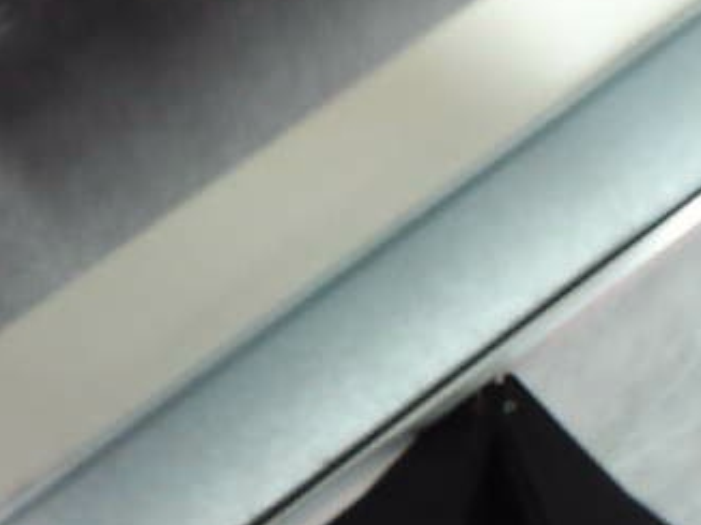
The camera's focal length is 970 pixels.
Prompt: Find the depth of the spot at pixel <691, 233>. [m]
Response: 0.125 m

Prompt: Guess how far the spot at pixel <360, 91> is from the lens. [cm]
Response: 14.4 cm

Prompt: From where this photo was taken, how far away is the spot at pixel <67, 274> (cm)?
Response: 26.0 cm

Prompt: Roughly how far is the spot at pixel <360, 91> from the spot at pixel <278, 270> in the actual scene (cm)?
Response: 2.9 cm

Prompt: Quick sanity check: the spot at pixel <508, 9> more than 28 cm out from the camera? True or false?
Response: false

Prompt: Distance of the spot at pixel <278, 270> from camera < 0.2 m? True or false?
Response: true

